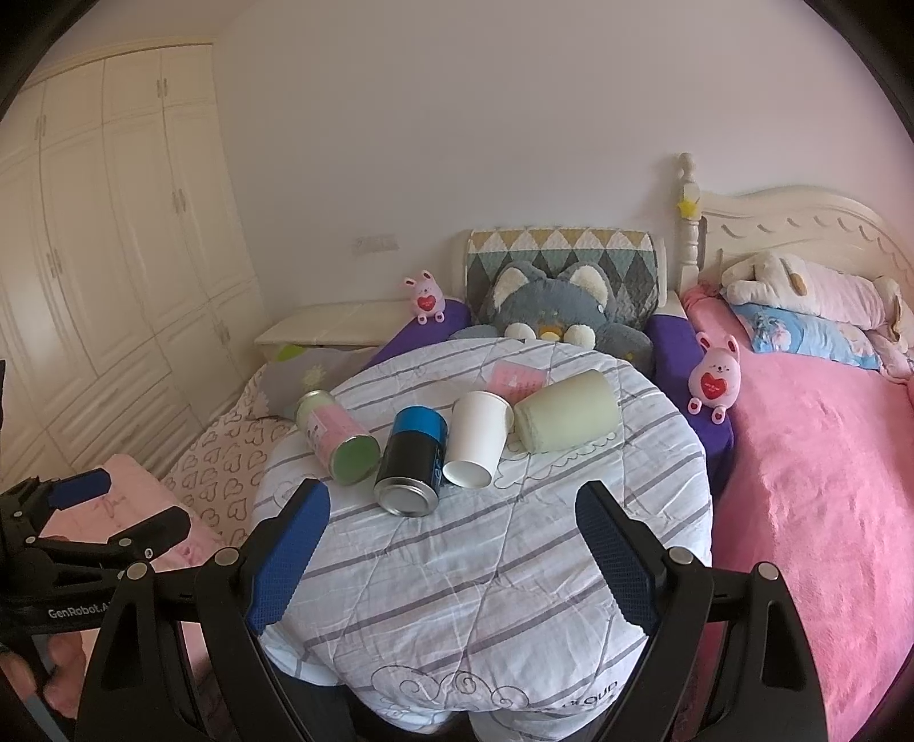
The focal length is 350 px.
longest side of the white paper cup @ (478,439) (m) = 0.106
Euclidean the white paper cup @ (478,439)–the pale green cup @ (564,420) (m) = 0.095
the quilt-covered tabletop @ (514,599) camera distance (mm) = 253
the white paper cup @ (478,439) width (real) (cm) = 6.1
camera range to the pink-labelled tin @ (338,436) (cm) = 37.8
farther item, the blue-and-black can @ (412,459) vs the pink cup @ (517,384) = pink cup
